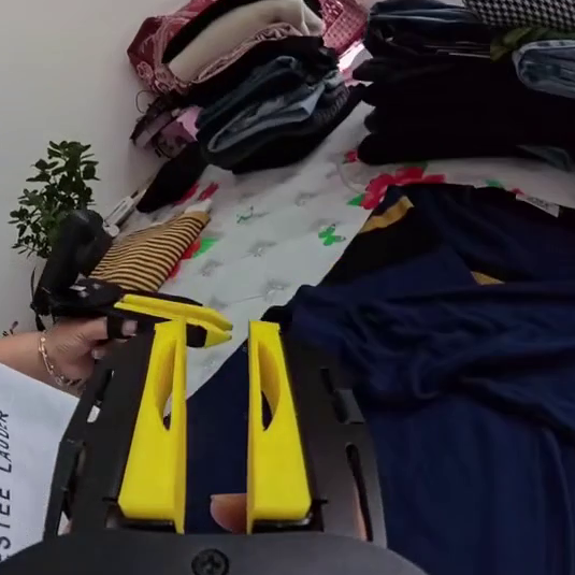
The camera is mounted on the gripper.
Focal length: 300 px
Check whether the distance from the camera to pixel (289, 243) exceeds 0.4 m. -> yes
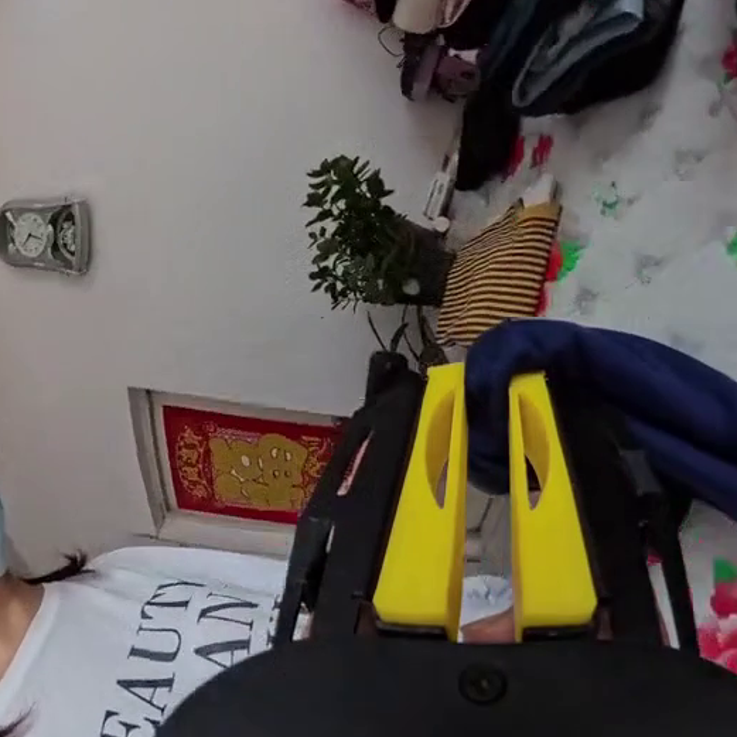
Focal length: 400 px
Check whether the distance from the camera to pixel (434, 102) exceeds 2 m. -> no
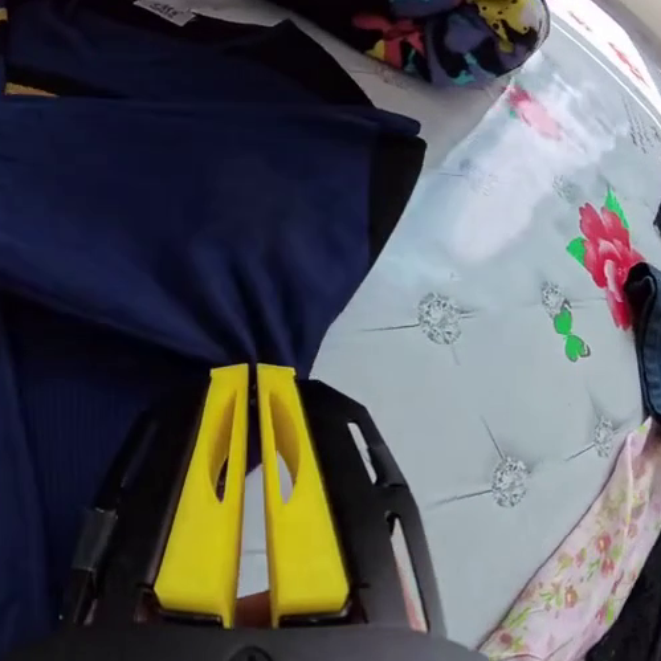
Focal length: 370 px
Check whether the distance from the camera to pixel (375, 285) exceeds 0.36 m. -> no
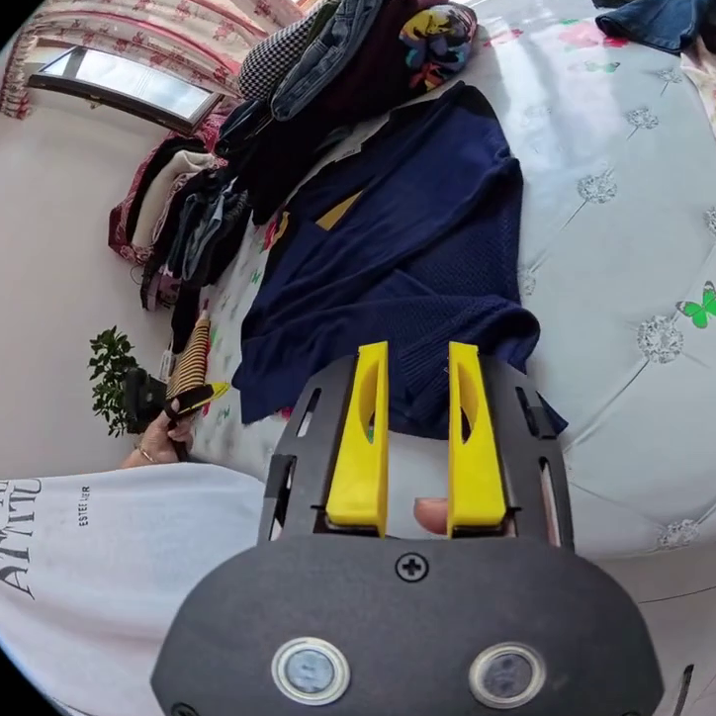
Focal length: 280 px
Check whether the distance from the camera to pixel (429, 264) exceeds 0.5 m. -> no
